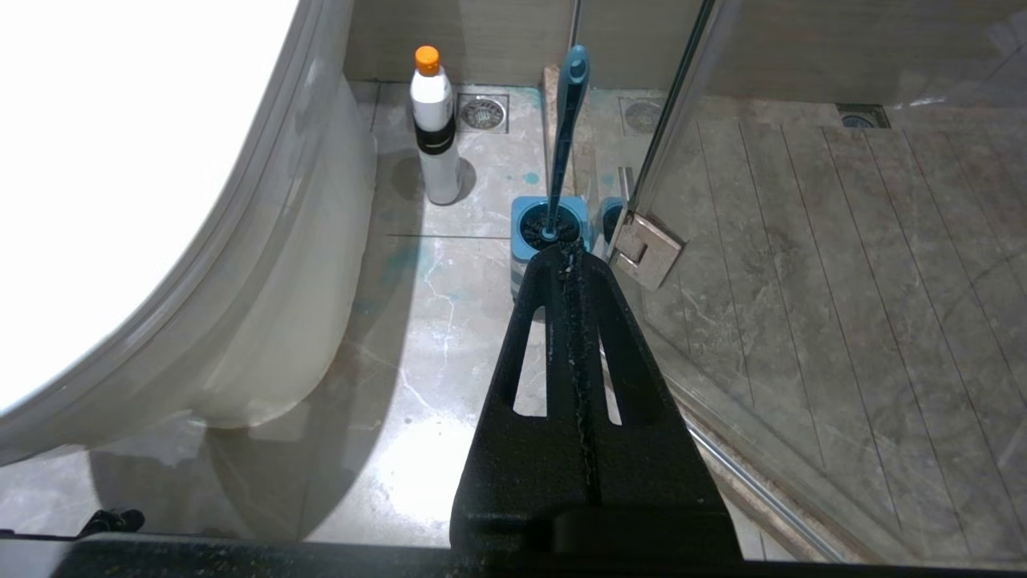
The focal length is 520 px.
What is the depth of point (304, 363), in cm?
62.4
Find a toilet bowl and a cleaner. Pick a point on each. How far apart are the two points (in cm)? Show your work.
Toilet bowl: at (187, 139), depth ≈ 34.1 cm
Cleaner: at (429, 85), depth ≈ 66.0 cm
Offset across the image ≈ 19.3 cm
Depth offset = 66.0 - 34.1 = 31.9 cm
Distance = sqrt(offset across the image^2 + depth offset^2) = sqrt(19.3^2 + 31.9^2) = 37.3 cm
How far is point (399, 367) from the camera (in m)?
0.689
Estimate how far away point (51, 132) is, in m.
0.345
